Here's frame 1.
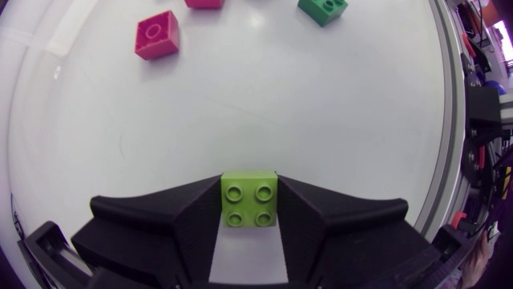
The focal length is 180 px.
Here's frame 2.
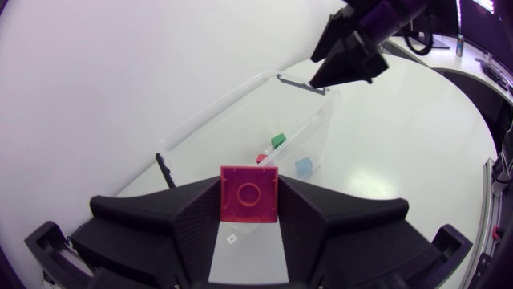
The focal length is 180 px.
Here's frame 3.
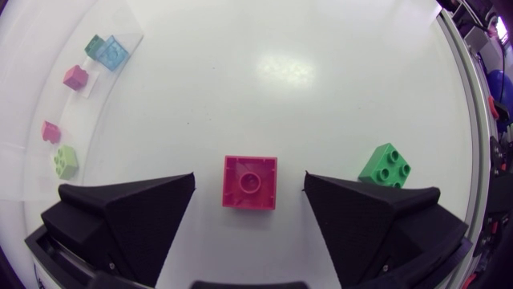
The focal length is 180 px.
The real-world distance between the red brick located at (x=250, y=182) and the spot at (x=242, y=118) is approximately 5.2 cm.
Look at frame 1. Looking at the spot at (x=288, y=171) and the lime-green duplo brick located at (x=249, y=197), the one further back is the spot at (x=288, y=171).
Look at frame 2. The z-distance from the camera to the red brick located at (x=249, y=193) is 9.6 cm.
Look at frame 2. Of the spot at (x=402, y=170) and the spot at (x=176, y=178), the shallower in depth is the spot at (x=176, y=178).
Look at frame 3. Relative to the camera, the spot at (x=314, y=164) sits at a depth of 12.5 cm.
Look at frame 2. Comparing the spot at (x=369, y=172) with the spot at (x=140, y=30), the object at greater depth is the spot at (x=140, y=30).
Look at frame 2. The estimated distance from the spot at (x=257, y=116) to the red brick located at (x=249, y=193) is 31.3 cm.
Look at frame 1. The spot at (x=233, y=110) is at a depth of 12.8 cm.
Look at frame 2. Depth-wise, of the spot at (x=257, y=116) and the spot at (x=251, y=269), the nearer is the spot at (x=251, y=269).
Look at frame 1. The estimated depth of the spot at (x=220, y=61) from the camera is 13.0 cm.
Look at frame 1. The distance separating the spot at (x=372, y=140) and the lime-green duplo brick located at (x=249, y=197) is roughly 11.1 cm.
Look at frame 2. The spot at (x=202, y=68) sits 54.8 cm from the camera.
